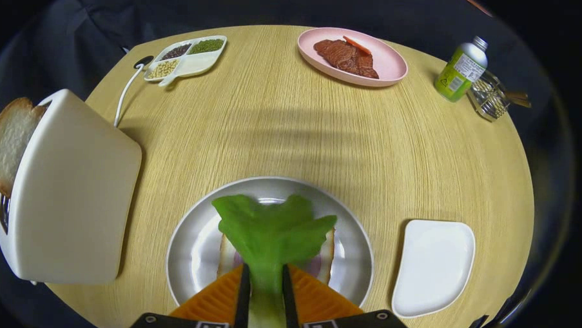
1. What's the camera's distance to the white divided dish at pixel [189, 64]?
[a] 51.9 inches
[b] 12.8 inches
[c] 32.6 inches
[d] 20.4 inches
[b]
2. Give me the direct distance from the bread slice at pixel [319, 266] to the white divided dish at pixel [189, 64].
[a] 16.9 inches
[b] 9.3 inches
[a]
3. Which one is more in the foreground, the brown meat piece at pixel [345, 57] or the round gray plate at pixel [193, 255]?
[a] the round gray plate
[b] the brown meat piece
[a]
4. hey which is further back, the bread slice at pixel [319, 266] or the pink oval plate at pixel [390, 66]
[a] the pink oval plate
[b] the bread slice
[a]
